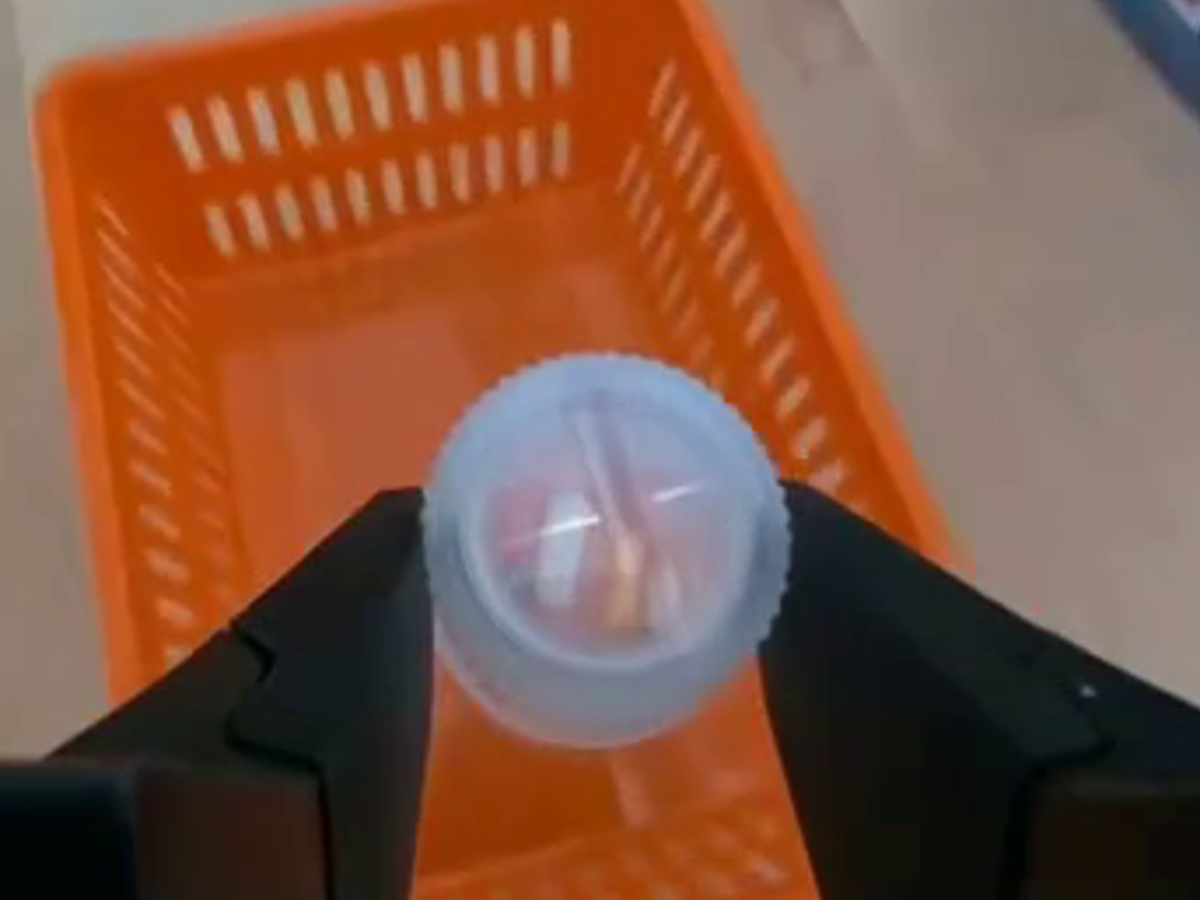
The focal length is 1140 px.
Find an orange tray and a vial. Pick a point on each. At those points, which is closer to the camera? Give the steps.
Orange tray: at (400, 260), depth ≈ 23.2 cm
Vial: at (600, 555), depth ≈ 8.8 cm
Compare the depths: 8.8 < 23.2
Closer to the camera: vial
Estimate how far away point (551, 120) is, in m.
0.22
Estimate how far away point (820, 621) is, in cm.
8.6
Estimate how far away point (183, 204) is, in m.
0.21
